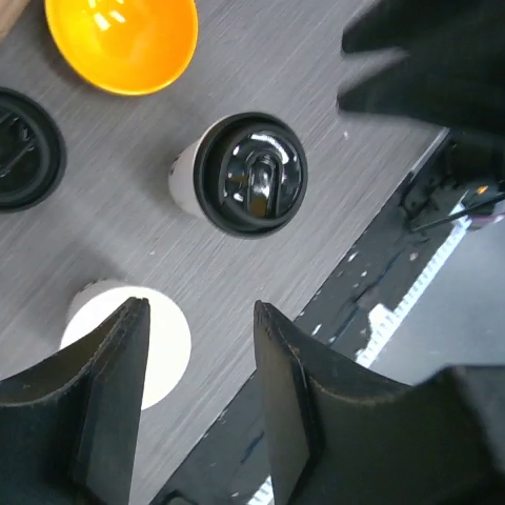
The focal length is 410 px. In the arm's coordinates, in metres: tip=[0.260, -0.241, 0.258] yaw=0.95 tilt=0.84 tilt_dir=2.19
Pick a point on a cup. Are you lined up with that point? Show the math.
Cup: at (240, 179)
Going straight down, the gripper lands at: (109, 251)
Error right in the image ~ 0.070 m
Error up in the image ~ 0.057 m
Image right, in the arm's axes = (cos(yaw), sin(yaw)) = (cos(0.95), sin(0.95)) = (0.582, 0.813)
Image up, in the arm's axes = (-sin(yaw), cos(yaw)) = (-0.813, 0.582)
Move = error right * image right + error up * image up = 0.070 * (0.582, 0.813) + 0.057 * (-0.813, 0.582) = (-0.006, 0.090) m
New position = tip + move = (0.260, -0.241) + (-0.006, 0.090) = (0.254, -0.151) m
Distance to move = sqrt((-0.006)**2 + 0.090**2) = 0.090 m
Lined up (within 0.02 m)? 0.090 >= 0.02, so no
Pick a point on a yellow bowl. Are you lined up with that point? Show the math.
Yellow bowl: at (129, 46)
Going straight down, the gripper lands at: (109, 251)
Error right in the image ~ 0.014 m
Error up in the image ~ 0.171 m
Image right, in the arm's axes = (cos(yaw), sin(yaw)) = (cos(0.95), sin(0.95)) = (0.582, 0.813)
Image up, in the arm's axes = (-sin(yaw), cos(yaw)) = (-0.813, 0.582)
Move = error right * image right + error up * image up = 0.014 * (0.582, 0.813) + 0.171 * (-0.813, 0.582) = (-0.131, 0.111) m
New position = tip + move = (0.260, -0.241) + (-0.131, 0.111) = (0.129, -0.130) m
Distance to move = sqrt((-0.131)**2 + 0.111**2) = 0.172 m
Lined up (within 0.02 m)? 0.172 >= 0.02, so no
